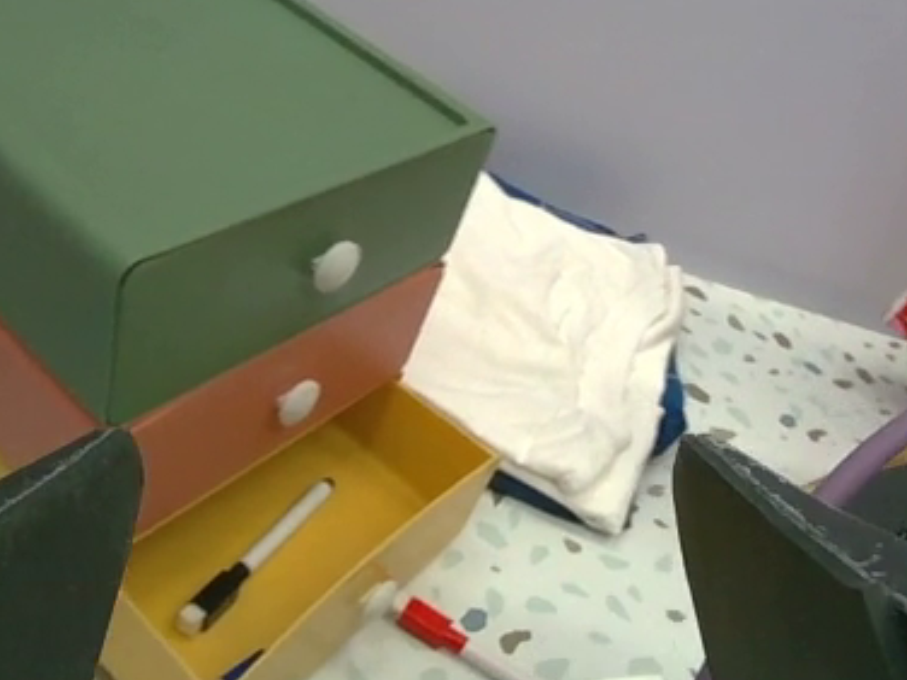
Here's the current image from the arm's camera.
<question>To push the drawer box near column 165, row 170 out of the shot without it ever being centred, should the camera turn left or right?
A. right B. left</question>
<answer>A</answer>
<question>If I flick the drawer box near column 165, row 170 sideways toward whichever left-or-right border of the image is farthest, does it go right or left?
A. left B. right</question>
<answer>B</answer>
